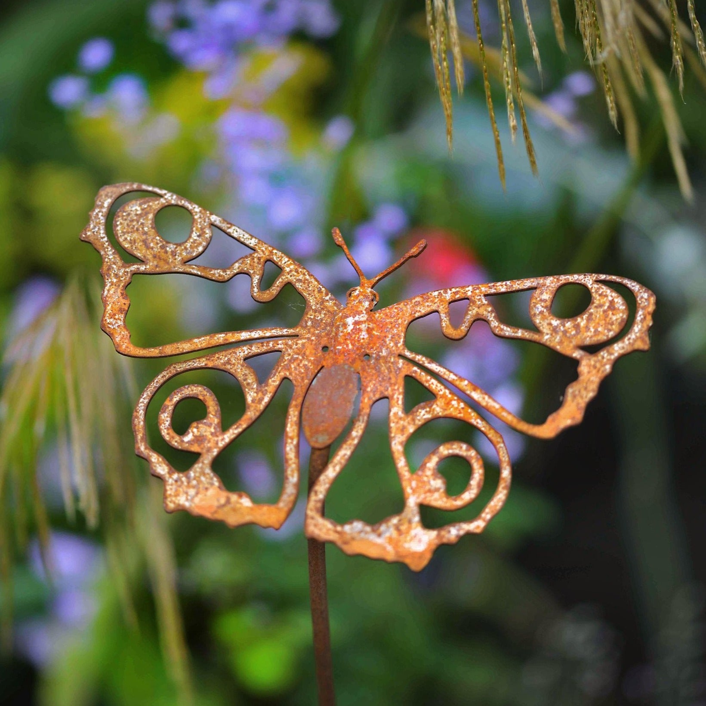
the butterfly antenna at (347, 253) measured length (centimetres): 1.8
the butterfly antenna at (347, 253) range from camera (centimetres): 31.4
